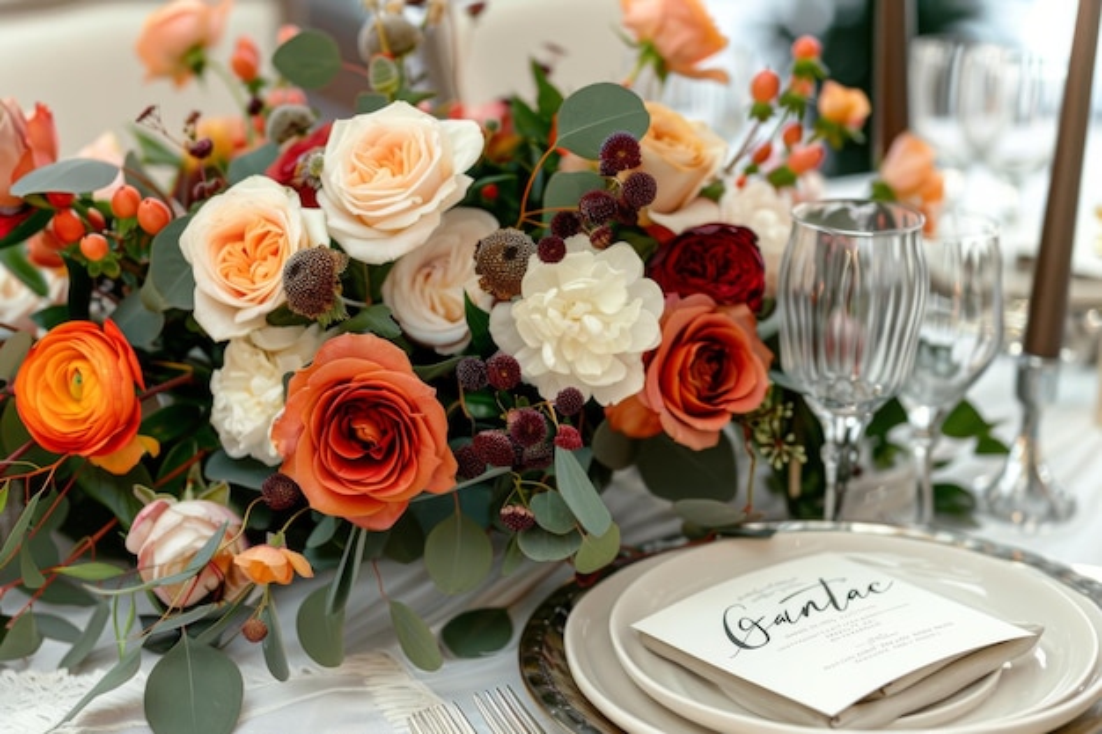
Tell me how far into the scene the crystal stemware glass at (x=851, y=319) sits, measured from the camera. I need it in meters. 1.055m
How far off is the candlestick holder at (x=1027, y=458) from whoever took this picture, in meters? 1.221m
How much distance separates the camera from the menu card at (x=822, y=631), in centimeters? 95.8cm
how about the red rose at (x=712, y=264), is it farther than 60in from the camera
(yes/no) no
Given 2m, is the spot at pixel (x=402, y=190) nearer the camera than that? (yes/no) yes
